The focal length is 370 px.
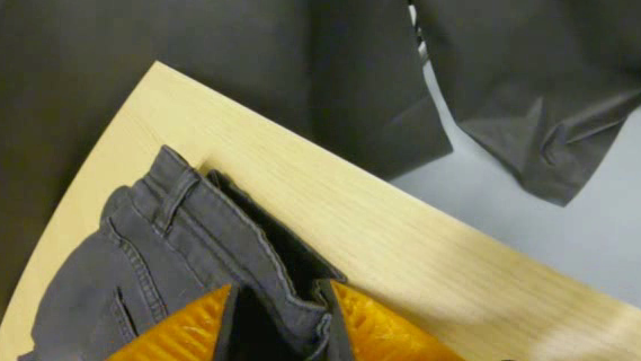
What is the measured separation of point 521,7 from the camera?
1.579ft

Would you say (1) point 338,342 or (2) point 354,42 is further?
(2) point 354,42

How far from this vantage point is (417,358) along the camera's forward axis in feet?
0.30

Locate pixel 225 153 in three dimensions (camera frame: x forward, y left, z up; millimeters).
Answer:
(225, 61, 19)

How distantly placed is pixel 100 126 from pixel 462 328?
1.332 ft

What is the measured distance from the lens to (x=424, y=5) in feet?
1.74

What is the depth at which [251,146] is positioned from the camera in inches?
8.50

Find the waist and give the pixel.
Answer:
[186,226]

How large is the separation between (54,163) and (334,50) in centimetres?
40.8

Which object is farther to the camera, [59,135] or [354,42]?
[354,42]

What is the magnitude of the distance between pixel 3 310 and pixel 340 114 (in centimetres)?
68.5

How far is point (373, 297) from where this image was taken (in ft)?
0.48

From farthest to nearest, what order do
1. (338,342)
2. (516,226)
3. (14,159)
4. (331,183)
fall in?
1. (516,226)
2. (14,159)
3. (331,183)
4. (338,342)

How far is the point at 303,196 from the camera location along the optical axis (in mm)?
182

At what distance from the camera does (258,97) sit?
0.43m

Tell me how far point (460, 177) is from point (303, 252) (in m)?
0.83

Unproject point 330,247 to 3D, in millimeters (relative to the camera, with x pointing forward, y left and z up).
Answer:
(164, -5, -35)

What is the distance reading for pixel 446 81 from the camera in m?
0.67
